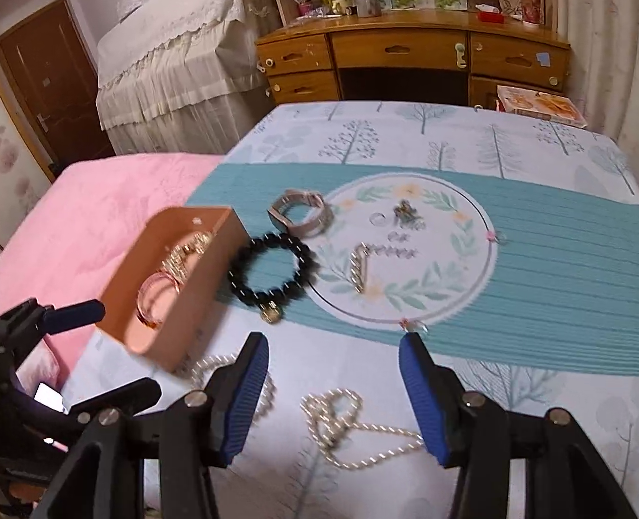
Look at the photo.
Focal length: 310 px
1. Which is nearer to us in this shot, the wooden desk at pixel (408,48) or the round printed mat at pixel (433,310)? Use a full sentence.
Depth-wise, of the wooden desk at pixel (408,48) and the round printed mat at pixel (433,310), the nearer is the round printed mat.
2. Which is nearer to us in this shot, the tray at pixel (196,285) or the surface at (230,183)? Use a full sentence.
Depth-wise, of the tray at pixel (196,285) and the surface at (230,183), the nearer is the tray at pixel (196,285).
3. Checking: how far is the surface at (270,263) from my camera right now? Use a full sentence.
The range from the camera to the surface at (270,263) is 31.6cm.
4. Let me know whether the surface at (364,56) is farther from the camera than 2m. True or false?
False
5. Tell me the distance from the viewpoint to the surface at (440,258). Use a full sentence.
Relative to the camera, the surface at (440,258) sits at a depth of 26.9cm.
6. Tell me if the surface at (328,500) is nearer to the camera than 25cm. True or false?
True
